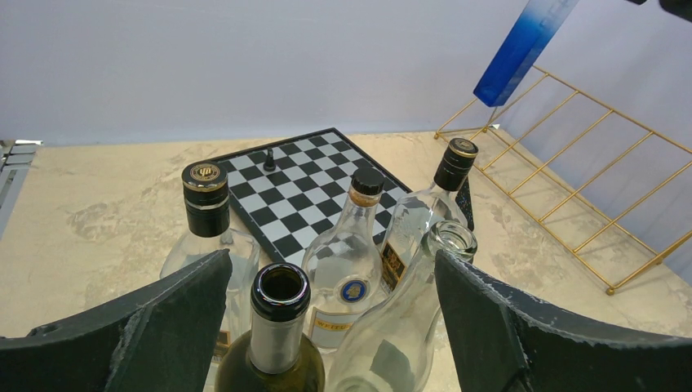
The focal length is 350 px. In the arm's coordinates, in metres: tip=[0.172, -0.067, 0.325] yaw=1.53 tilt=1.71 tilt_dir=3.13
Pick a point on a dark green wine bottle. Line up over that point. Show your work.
Dark green wine bottle: pixel (272, 359)
Where the gripper would land: (305, 369)
Offset right in the image ~ -0.020 m
Offset up in the image ~ -0.008 m, after correcting for the viewing angle (in raw pixels, the point is above the landing spot)
Image right, in the arm's axes = (cos(yaw), sin(yaw)) = (cos(1.53), sin(1.53)) = (0.041, 0.999)
Image up, in the arm's axes = (-sin(yaw), cos(yaw)) = (-0.999, 0.041)
Move = offset right * image right + offset up * image up = -0.020 * (0.041, 0.999) + (-0.008) * (-0.999, 0.041) = (0.007, -0.020) m
New position = tip + move = (0.172, -0.067) + (0.007, -0.020) = (0.179, -0.087) m
Distance to move = sqrt(0.007**2 + (-0.020)**2) = 0.021 m
Lined up already (within 0.02 m)? 0.021 >= 0.02, so no
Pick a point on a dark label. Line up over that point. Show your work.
Dark label: pixel (392, 265)
Where the gripper would land: (305, 369)
Offset right in the image ~ 0.100 m
Offset up in the image ~ 0.173 m
Image right, in the arm's axes = (cos(yaw), sin(yaw)) = (cos(1.53), sin(1.53)) = (0.041, 0.999)
Image up, in the arm's axes = (-sin(yaw), cos(yaw)) = (-0.999, 0.041)
Move = offset right * image right + offset up * image up = 0.100 * (0.041, 0.999) + 0.173 * (-0.999, 0.041) = (-0.169, 0.107) m
New position = tip + move = (0.172, -0.067) + (-0.169, 0.107) = (0.003, 0.040) m
Distance to move = sqrt((-0.169)**2 + 0.107**2) = 0.200 m
Lined up already (within 0.02 m)? 0.200 >= 0.02, so no
